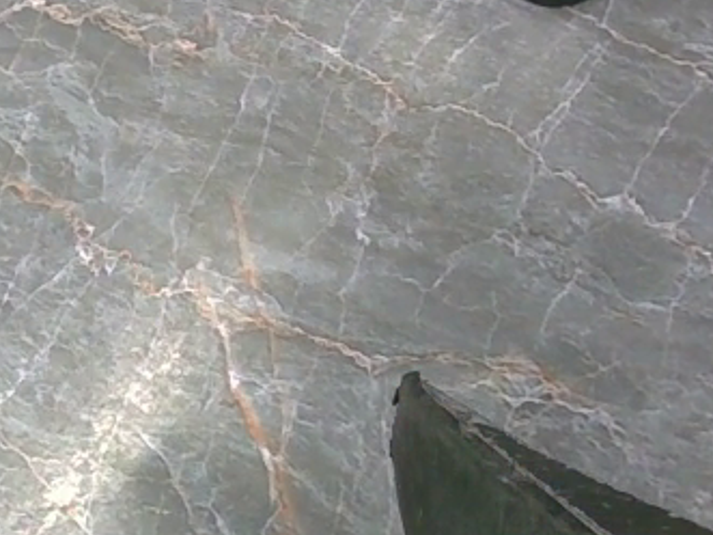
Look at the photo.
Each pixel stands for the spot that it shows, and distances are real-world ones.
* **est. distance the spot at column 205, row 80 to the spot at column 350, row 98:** 0.034 m
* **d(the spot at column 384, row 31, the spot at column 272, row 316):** 0.068 m
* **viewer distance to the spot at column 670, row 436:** 0.189 m
